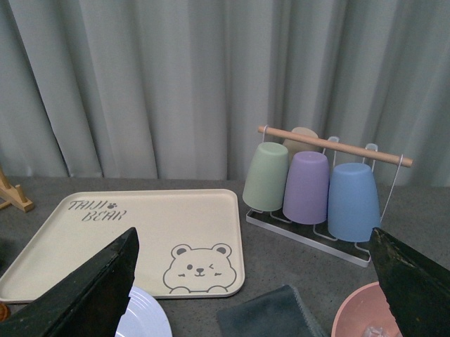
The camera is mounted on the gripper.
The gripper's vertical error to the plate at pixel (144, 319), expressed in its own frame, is 27.6 cm down.
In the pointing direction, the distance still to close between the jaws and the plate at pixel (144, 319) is 13.9 cm.
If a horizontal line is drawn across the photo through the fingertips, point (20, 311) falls below it.
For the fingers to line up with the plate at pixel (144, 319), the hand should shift 11.3 cm to the left.
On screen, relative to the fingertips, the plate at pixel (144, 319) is lower.
